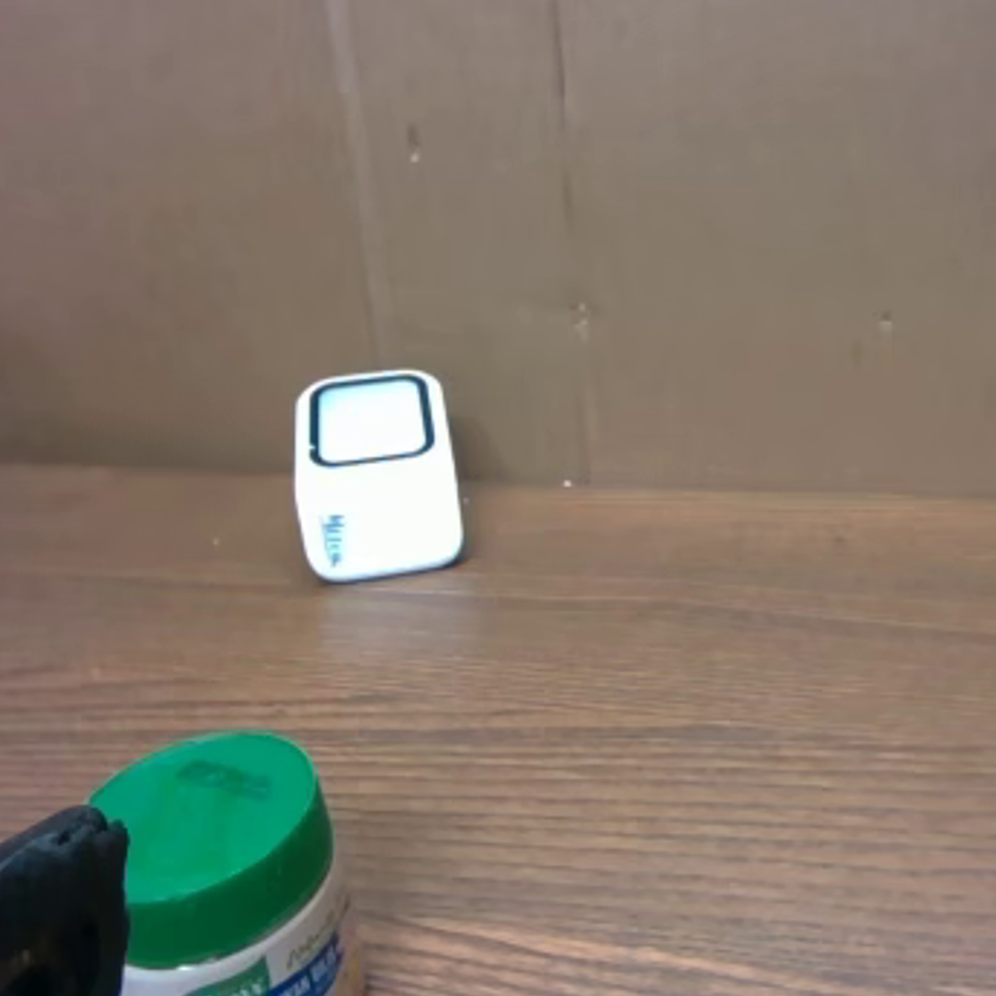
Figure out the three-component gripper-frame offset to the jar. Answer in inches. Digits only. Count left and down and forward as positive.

[4.0, 5.4, 3.9]

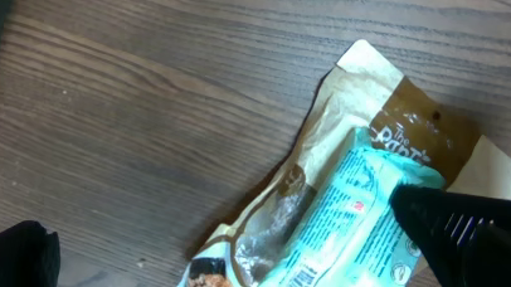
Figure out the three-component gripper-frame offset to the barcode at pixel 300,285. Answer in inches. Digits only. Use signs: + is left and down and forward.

[-1.4, 5.8, 4.4]

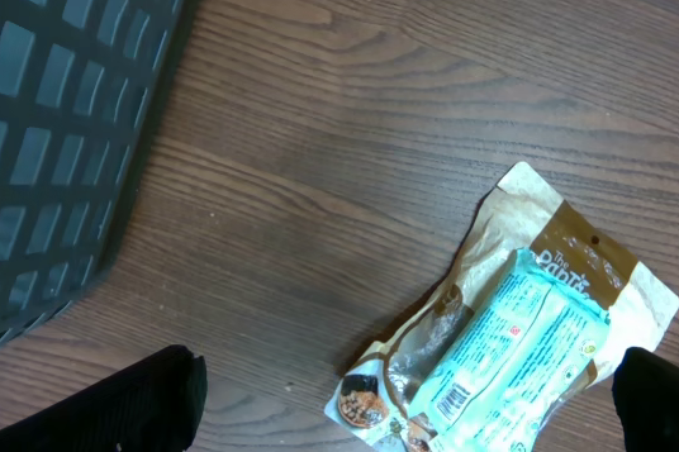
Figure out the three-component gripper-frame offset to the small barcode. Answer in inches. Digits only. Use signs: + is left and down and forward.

[-1.5, 5.5, 4.4]

